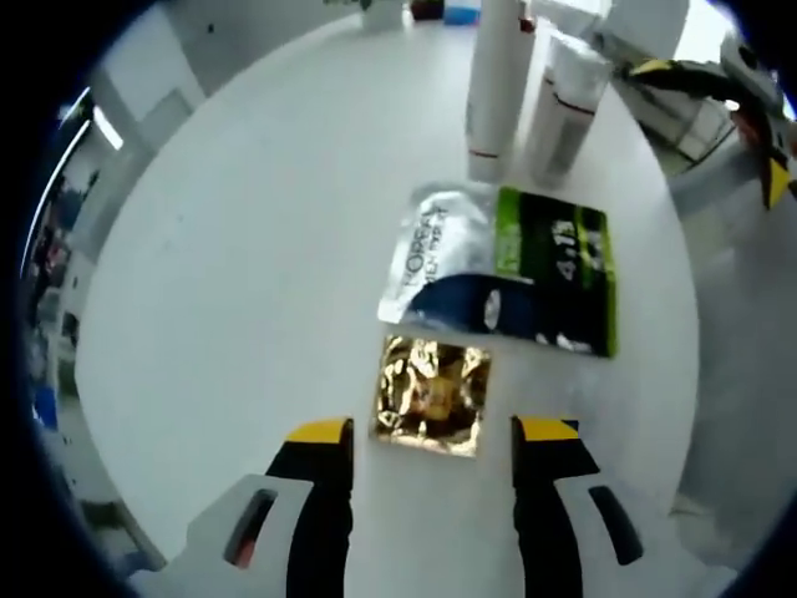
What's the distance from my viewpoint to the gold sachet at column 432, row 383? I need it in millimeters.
148
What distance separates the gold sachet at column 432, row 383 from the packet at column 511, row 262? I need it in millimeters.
90
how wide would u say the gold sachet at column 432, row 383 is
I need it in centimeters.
6.2
